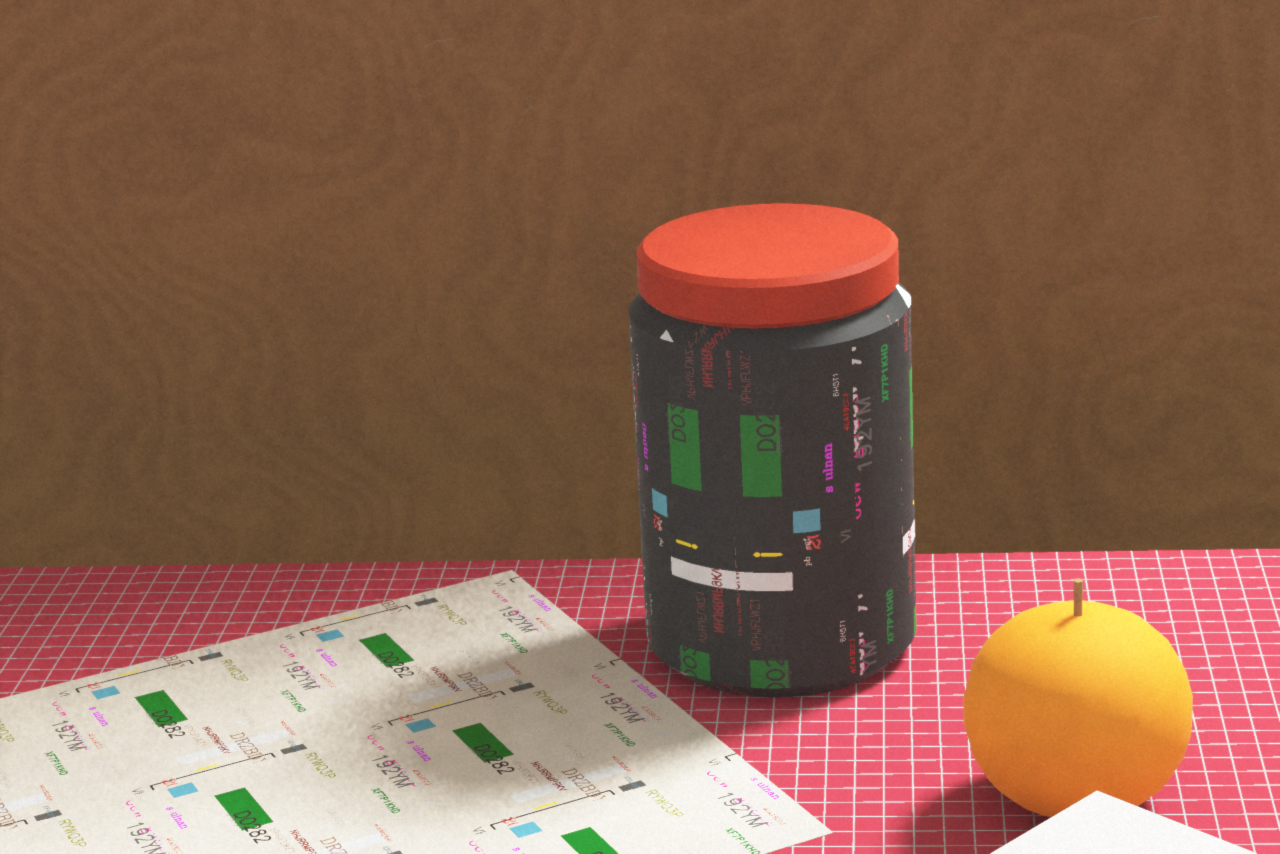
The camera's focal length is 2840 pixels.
the jar at column 774, row 447 camera distance = 82 cm.
nearer the camera, the surface at column 328, row 693 or the surface at column 606, row 417 = The surface at column 328, row 693.
measured depth of the surface at column 290, row 554 = 110 cm.
estimated depth of the surface at column 1126, row 808 = 63 cm.
distance the surface at column 290, row 554 to the jar at column 774, row 447 = 33 cm.
3D dist the surface at column 606, row 417 to the surface at column 696, row 503 = 23 cm.
